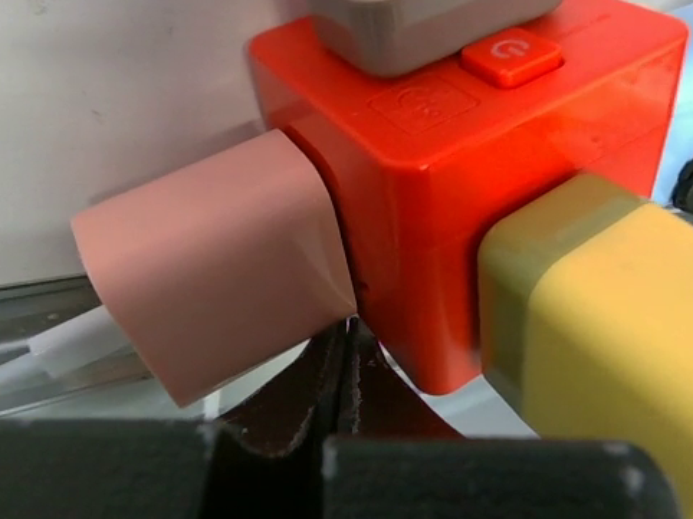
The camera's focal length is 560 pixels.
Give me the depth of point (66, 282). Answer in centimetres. 12.3 centimetres.
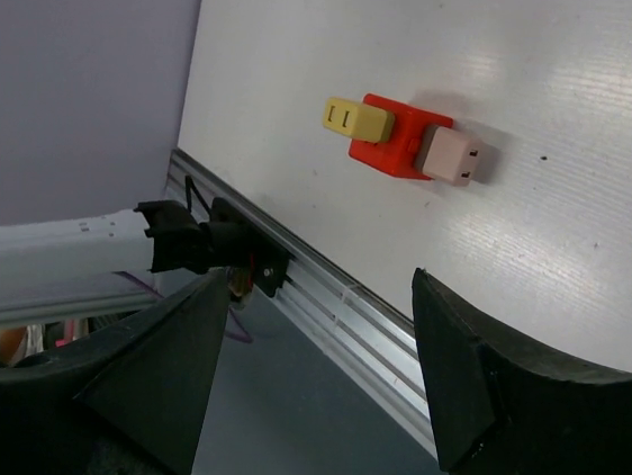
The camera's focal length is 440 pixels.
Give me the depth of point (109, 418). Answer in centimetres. 7.4 centimetres.
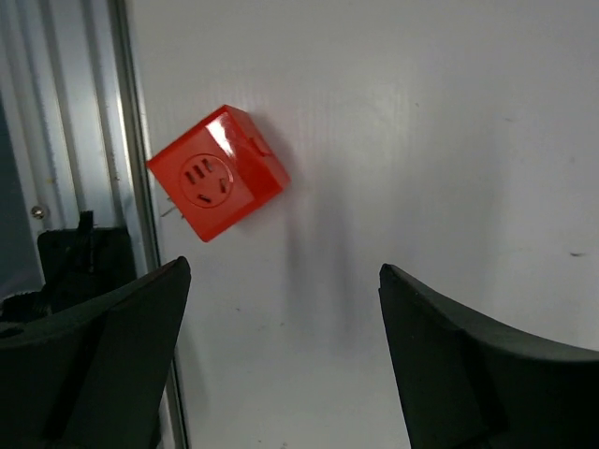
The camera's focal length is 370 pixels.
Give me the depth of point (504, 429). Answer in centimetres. 6.4 centimetres.
